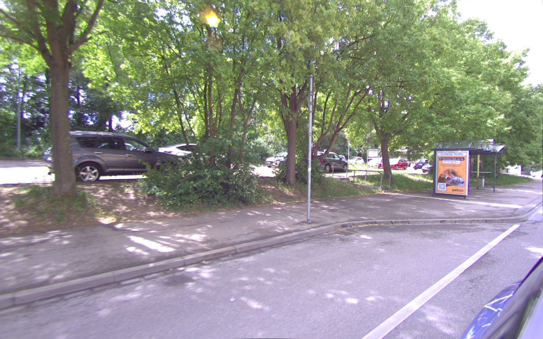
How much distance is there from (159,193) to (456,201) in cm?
1130

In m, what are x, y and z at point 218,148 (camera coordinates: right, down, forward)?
(-1.44, -0.49, 8.13)

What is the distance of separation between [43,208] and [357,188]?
40.8ft

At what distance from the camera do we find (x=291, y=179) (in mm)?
12213

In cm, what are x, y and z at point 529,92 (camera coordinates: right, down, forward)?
(2134, -582, 2294)

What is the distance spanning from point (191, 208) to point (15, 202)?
3.93 m

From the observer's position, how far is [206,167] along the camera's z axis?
8961 mm

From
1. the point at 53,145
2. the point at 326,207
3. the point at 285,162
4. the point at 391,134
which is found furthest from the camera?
the point at 391,134

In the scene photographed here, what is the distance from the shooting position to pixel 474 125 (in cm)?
1389

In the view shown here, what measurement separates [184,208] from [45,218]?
306 cm

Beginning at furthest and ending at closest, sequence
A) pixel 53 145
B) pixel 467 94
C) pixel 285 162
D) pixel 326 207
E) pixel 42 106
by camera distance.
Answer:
pixel 42 106 > pixel 467 94 > pixel 285 162 > pixel 326 207 > pixel 53 145

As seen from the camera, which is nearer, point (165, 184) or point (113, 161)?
point (165, 184)

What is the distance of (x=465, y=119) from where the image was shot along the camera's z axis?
1508cm

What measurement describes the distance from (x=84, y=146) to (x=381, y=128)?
15744 millimetres

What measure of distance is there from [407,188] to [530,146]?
18.2 metres

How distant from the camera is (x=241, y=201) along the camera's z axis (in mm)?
9054

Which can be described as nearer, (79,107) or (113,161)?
(113,161)

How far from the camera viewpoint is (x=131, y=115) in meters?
11.5

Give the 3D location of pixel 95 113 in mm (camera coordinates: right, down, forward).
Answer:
(-16005, -4703, 26071)

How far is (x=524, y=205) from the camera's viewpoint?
10516 millimetres

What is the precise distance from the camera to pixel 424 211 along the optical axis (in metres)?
8.93

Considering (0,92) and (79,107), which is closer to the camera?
(0,92)

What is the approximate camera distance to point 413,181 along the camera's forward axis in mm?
20092
